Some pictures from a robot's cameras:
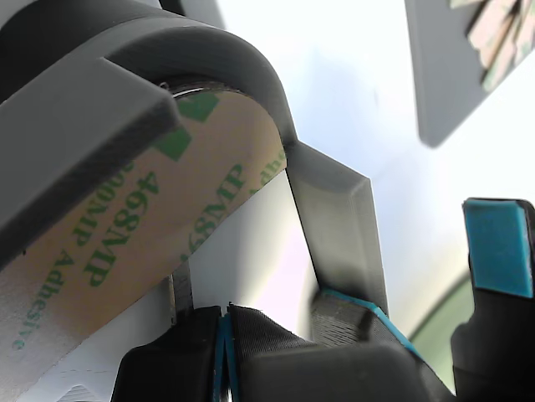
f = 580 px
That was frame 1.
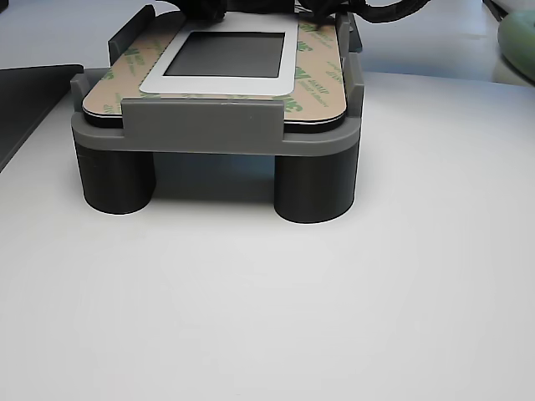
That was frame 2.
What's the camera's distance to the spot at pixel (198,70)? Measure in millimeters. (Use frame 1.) 104
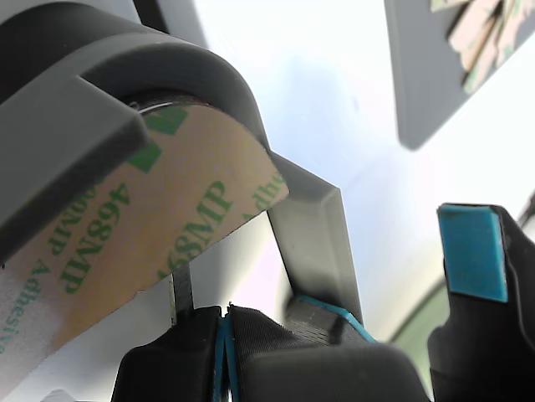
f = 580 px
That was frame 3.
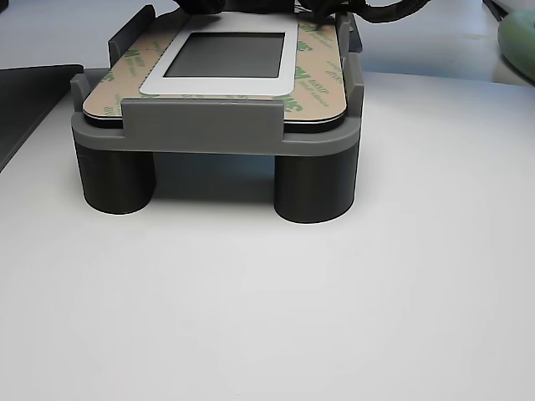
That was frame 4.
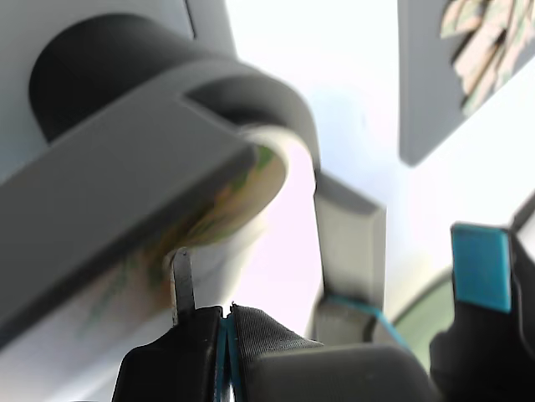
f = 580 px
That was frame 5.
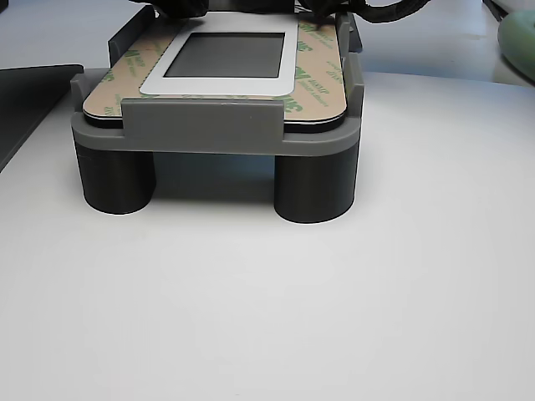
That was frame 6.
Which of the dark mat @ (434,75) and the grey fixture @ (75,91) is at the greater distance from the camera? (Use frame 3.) dark mat
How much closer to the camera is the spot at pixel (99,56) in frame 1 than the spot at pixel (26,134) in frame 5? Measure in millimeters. 53
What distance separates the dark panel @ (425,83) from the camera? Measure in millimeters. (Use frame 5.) 349
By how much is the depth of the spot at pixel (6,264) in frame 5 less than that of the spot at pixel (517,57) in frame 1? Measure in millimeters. 320
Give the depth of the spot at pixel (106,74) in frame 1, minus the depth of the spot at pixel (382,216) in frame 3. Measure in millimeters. -305
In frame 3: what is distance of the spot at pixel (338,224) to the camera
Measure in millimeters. 131
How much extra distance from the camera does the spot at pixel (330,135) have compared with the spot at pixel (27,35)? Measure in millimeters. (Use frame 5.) 182
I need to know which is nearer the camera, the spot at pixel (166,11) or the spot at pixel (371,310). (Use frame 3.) spot at pixel (166,11)
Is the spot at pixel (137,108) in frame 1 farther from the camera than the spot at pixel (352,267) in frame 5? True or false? false
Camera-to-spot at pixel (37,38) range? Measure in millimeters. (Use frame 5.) 130
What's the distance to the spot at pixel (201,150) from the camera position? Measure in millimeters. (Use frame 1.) 104
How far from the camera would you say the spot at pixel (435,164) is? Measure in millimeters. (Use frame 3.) 410
